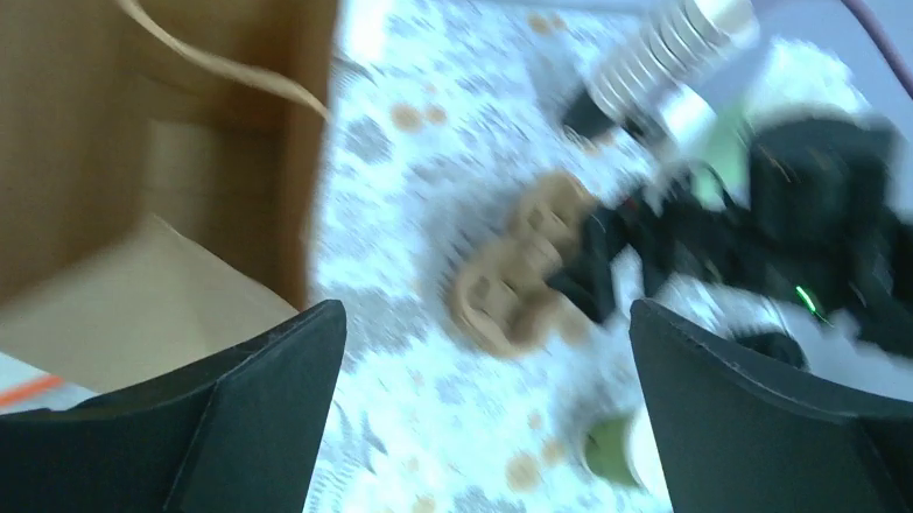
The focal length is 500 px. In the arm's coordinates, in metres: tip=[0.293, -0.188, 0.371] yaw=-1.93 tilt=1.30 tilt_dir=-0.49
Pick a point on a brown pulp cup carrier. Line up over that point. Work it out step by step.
Brown pulp cup carrier: pixel (506, 308)
Where the gripper would land: (315, 397)
Error right in the image ≈ 0.175 m
Error up in the image ≈ 0.095 m
Image right, in the arm's axes = (cos(yaw), sin(yaw)) = (cos(-1.93), sin(-1.93)) = (-0.352, -0.936)
Image up, in the arm's axes = (-sin(yaw), cos(yaw)) = (0.936, -0.352)
Move = error right × image right + error up × image up = 0.175 × (-0.352, -0.936) + 0.095 × (0.936, -0.352) = (0.027, -0.197) m
Target = tip + move = (0.293, -0.188) + (0.027, -0.197) = (0.320, -0.385) m
Distance to move = √(0.027² + (-0.197)²) = 0.199 m
Lined up before moving (within 0.02 m)? 0.199 ≥ 0.02, so no
